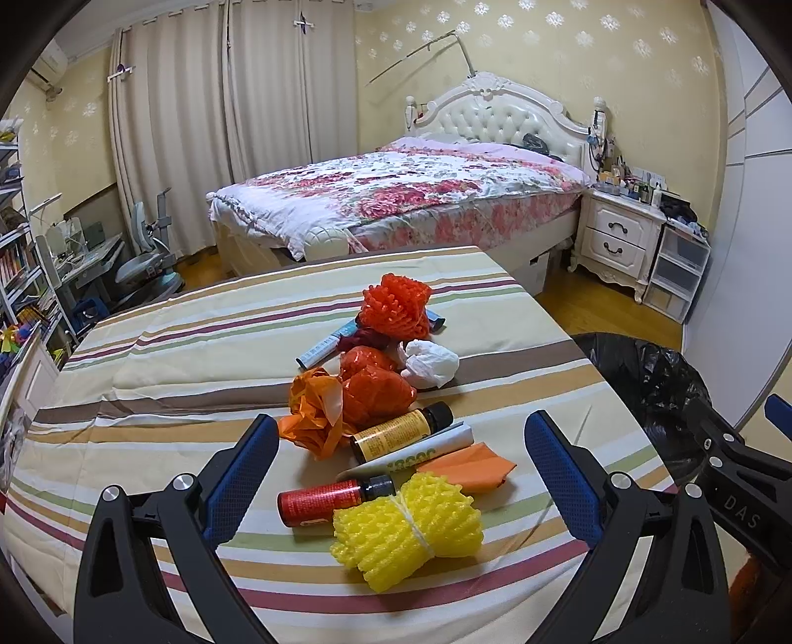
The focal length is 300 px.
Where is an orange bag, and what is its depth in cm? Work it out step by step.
Location: (356, 358)
Edge pixels: (340, 365), (388, 355)
Size in the image = √((388 - 340)² + (365 - 355)²) = 49 px
Actual size ≈ 3.9 cm
Depth = focal length · actual size / size in the image = 300 · 3.9 / 49 = 23.9 cm
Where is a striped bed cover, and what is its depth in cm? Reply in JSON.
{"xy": [163, 385], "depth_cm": 25.2}
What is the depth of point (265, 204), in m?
0.82
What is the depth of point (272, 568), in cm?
12.9
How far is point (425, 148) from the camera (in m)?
2.00
